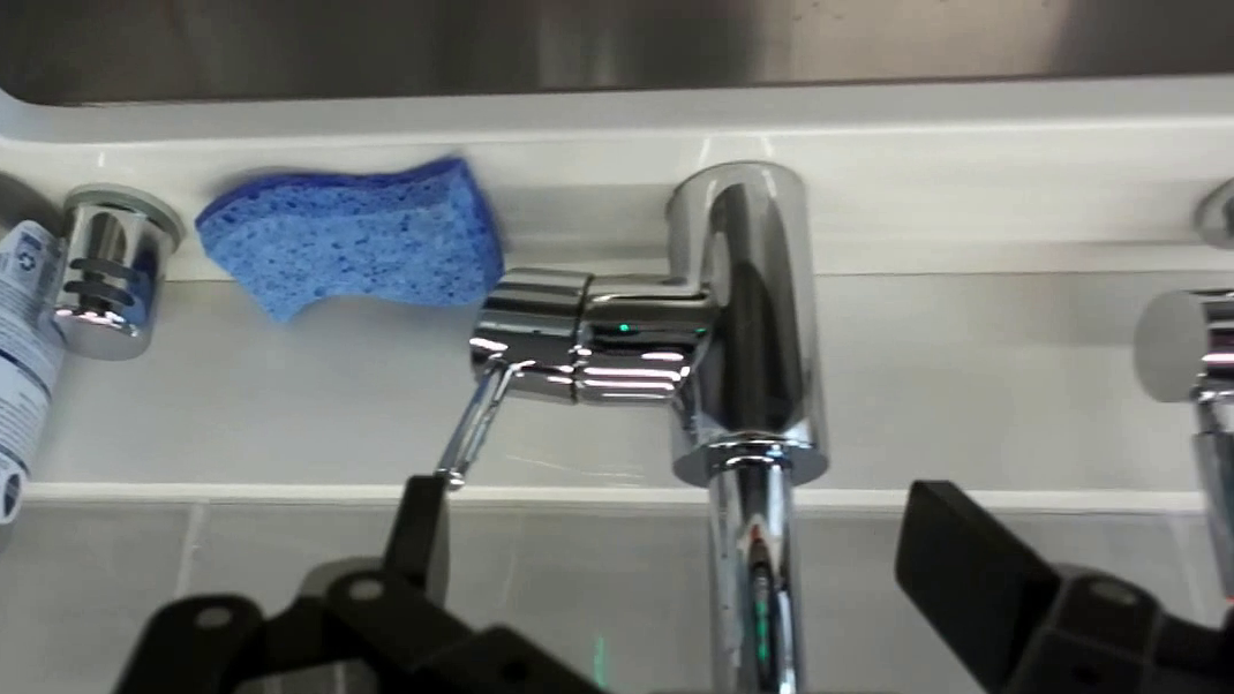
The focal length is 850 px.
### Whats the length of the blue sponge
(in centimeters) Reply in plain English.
It measures roughly 11.1 centimetres.

